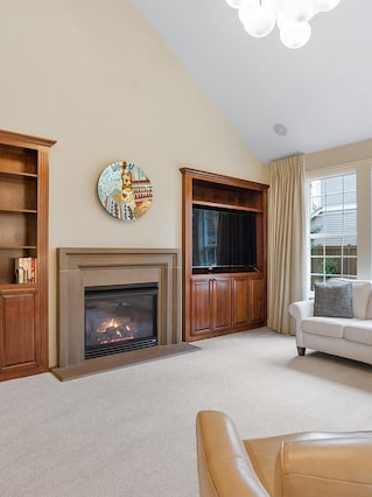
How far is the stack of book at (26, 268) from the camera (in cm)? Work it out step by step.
Edge pixels: (25, 257), (25, 283)
Real size: about 26.8 cm
Apparent size = 283 - 257 = 26 px
Focal length: about 360 px
Depth = focal length * real size / apparent size = 360 * 26.8 / 26 = 371.1 cm
